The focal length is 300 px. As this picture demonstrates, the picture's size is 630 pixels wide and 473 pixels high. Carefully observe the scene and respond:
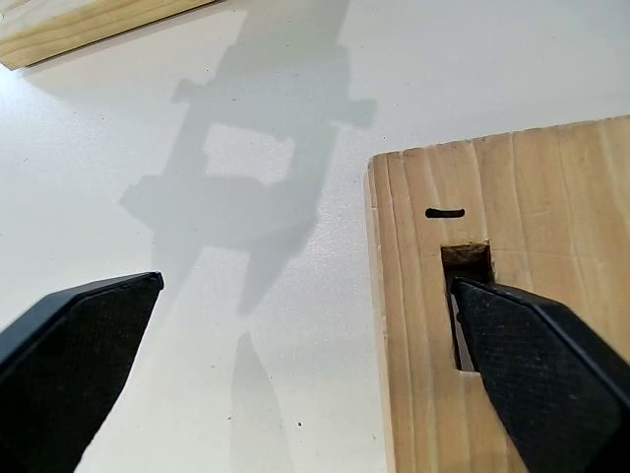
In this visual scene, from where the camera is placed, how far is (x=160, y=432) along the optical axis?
0.427ft

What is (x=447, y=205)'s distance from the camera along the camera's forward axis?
102 millimetres

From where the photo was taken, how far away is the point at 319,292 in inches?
5.25

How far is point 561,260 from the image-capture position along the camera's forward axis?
94 mm

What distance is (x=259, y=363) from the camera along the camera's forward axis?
5.13 inches

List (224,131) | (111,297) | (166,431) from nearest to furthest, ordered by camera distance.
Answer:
(111,297) → (166,431) → (224,131)

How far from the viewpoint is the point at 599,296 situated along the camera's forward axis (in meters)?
0.091

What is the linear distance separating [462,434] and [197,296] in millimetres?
119

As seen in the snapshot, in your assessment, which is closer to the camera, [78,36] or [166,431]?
[166,431]

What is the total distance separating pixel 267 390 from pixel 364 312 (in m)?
0.053

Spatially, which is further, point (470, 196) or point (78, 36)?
point (78, 36)

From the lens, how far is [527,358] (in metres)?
0.067

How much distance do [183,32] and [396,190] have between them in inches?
7.20

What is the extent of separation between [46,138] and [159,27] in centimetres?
10.2

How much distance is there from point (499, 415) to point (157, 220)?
0.550ft

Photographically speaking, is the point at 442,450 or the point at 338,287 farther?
the point at 338,287

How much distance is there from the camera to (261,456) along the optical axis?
12.1 cm

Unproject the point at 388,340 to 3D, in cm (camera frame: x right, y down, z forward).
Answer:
(2.3, 2.6, 9.5)

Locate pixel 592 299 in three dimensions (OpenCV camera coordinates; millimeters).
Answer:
(85, 12, 91)

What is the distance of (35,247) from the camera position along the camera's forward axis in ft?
0.554

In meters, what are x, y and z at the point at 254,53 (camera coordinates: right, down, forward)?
(-0.035, -0.119, 0.174)

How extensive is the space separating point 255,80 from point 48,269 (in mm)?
155

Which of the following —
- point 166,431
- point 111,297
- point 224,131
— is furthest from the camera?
point 224,131
